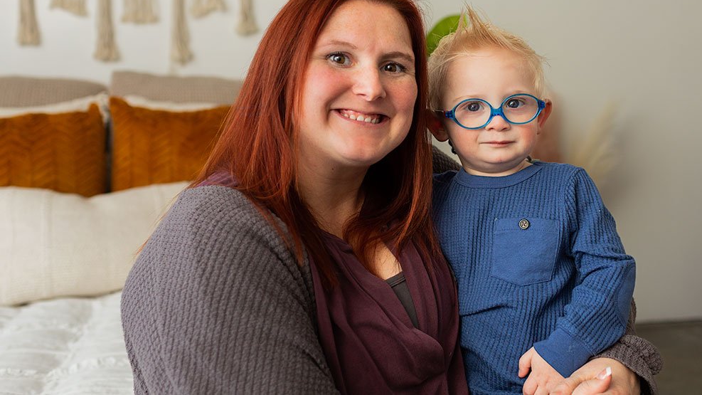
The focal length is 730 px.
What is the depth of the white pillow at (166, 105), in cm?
268.4
